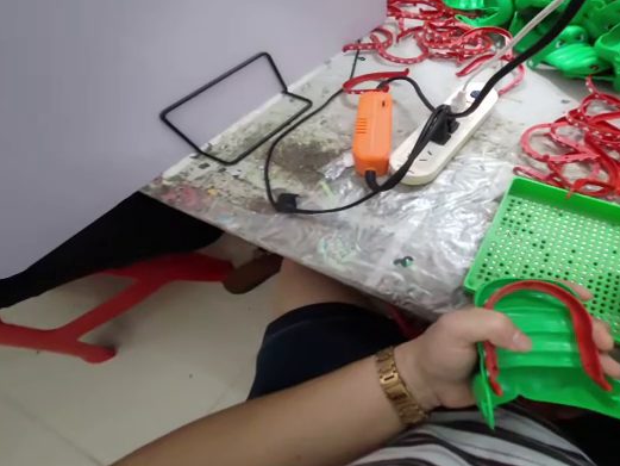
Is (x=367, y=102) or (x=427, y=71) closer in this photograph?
(x=367, y=102)

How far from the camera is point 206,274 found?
3.906ft

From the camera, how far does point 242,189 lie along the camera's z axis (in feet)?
1.43

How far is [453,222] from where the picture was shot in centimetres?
35.9

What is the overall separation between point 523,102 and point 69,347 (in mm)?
1167

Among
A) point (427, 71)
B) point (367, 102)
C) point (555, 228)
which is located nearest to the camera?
point (555, 228)

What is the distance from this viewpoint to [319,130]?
17.51 inches

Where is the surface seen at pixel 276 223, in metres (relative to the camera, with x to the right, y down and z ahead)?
(-0.032, -0.015, 0.410)

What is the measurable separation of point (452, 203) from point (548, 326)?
171 millimetres

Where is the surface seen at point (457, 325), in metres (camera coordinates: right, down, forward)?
(0.087, 0.073, 0.229)

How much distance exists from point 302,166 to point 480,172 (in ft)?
0.66

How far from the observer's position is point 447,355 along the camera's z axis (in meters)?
0.24

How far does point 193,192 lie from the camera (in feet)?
1.47

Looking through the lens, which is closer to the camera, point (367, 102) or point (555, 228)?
point (555, 228)

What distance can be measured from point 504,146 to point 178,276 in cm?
101.6

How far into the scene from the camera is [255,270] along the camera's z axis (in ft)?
3.78

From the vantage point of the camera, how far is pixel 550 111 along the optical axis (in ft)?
1.26

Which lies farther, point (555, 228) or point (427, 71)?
point (427, 71)

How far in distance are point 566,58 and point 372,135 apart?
0.30 m

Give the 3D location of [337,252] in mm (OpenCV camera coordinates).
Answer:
(28, 24, 383)

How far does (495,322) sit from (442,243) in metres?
0.15

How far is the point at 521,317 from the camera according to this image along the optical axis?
25.8cm

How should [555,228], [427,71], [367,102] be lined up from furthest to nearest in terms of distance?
[427,71] > [367,102] > [555,228]
